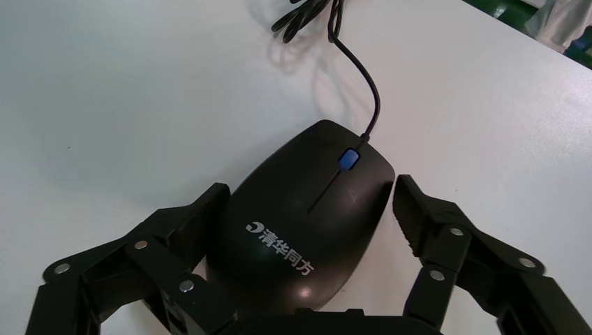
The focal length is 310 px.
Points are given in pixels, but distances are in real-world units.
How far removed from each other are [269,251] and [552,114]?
256 millimetres

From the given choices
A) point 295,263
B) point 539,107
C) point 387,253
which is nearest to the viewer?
point 295,263

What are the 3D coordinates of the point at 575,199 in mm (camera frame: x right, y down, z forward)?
(191, 20, 207)

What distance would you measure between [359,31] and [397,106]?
0.07 m

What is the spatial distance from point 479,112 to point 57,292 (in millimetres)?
254

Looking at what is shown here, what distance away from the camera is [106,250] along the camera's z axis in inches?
3.64

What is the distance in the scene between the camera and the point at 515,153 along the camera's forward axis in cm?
21.4

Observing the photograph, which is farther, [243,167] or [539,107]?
[539,107]

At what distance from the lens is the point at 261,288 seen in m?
0.11

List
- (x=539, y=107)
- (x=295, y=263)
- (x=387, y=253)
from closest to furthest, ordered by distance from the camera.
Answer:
(x=295, y=263), (x=387, y=253), (x=539, y=107)

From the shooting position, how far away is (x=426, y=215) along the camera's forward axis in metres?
0.12

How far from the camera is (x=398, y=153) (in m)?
0.20

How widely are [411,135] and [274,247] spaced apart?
133 millimetres

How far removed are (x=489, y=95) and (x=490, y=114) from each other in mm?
19

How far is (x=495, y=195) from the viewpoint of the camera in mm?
196

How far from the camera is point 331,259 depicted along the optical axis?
120 mm

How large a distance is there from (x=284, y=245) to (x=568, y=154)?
0.24m

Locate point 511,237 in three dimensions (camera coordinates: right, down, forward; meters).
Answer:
(0.131, 0.041, 0.185)

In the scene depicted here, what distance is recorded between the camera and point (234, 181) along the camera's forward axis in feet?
0.55

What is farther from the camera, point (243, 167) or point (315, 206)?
point (243, 167)

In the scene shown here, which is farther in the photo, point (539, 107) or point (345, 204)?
point (539, 107)

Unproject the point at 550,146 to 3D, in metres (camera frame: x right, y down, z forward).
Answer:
(0.187, -0.018, 0.223)

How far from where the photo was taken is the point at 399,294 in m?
0.16
